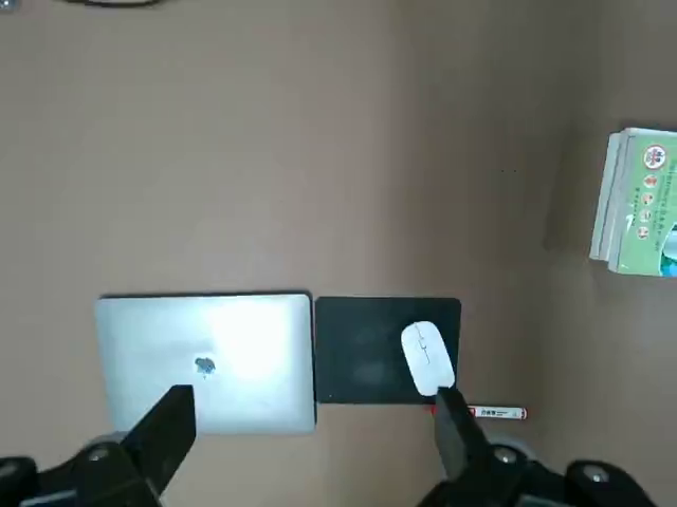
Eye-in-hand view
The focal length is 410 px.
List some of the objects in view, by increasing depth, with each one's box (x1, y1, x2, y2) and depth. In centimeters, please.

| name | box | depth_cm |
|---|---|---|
| white computer mouse | [401, 321, 455, 396] | 57.2 |
| silver laptop | [96, 294, 315, 434] | 59.1 |
| black mouse pad | [315, 297, 461, 405] | 59.6 |

